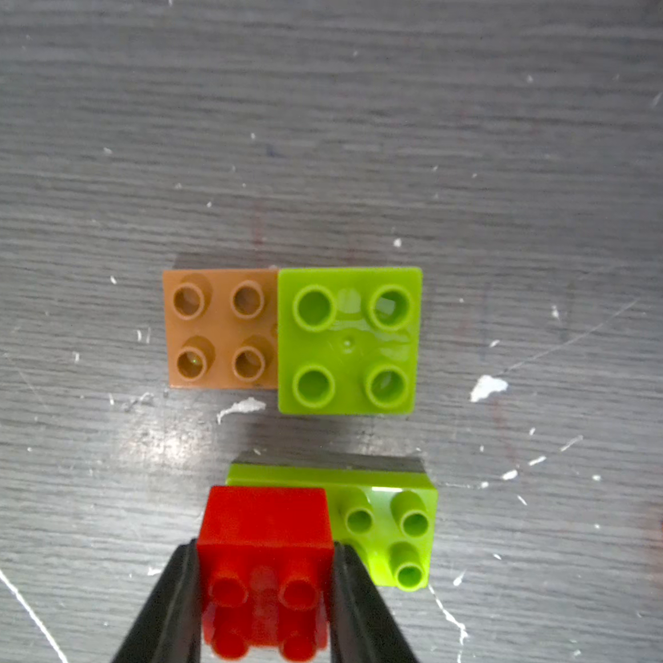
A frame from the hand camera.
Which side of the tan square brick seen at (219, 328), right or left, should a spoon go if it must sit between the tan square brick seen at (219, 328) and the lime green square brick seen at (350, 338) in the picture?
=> right
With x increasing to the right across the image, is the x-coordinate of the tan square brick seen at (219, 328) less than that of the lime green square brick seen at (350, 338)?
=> yes
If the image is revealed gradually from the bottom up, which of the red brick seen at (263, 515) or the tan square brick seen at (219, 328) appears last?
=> the tan square brick
